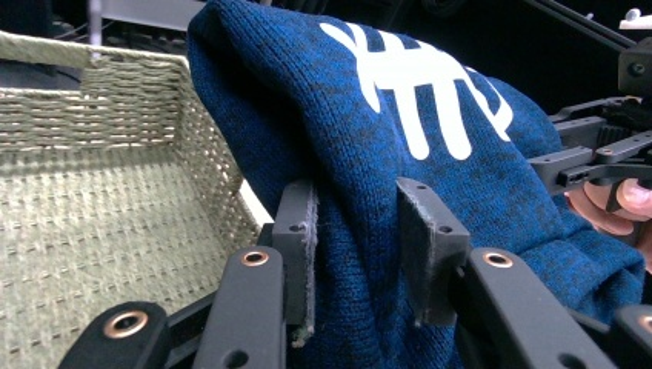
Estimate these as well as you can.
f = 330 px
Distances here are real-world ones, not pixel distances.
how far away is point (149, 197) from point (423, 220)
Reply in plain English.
13 inches
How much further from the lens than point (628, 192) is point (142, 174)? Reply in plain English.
6 inches farther.
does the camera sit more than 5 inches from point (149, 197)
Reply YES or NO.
YES
